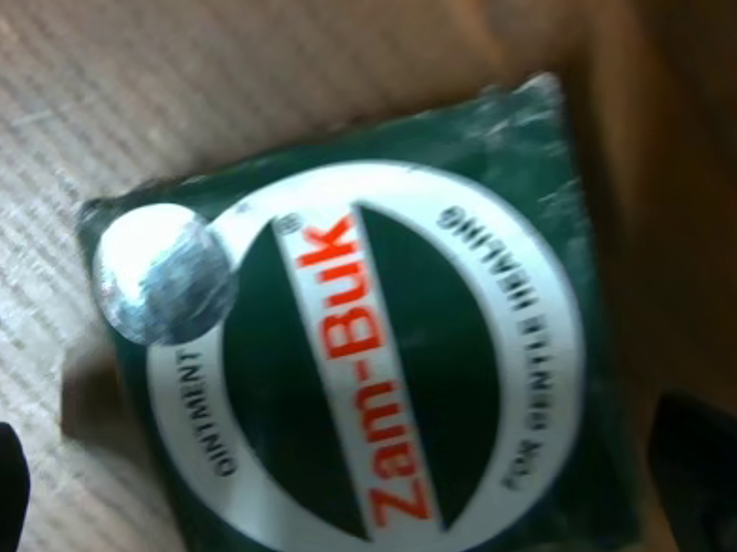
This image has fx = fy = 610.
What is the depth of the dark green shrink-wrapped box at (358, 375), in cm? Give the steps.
Physical size ≈ 6.0 cm
Edge pixels: (150, 433), (600, 308)
Apparent size = √((600 - 150)² + (433 - 308)²) = 467 px
Depth = focal length × physical size / apparent size = 610 × 6.0 / 467 = 7.8 cm
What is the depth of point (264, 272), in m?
0.08
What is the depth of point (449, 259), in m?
0.08
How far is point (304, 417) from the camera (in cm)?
8.0
